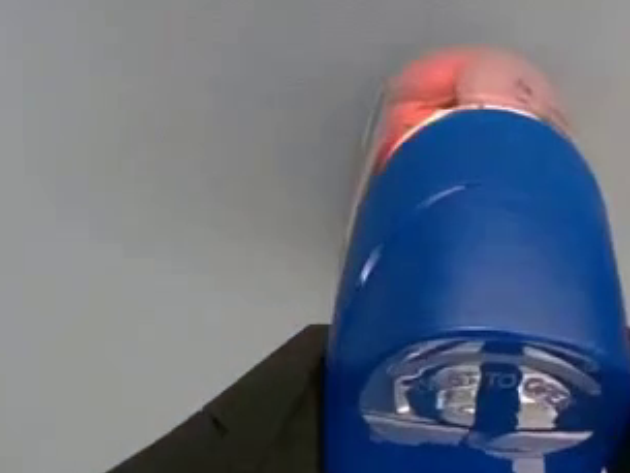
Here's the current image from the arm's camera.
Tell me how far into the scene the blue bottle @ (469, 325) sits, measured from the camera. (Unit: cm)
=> 7.3
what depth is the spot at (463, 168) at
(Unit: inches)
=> 3.5
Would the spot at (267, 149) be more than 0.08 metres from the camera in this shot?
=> Yes.
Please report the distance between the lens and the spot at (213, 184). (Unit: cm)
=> 16.8
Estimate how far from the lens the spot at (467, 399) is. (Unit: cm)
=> 7.7
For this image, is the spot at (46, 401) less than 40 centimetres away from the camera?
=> Yes.
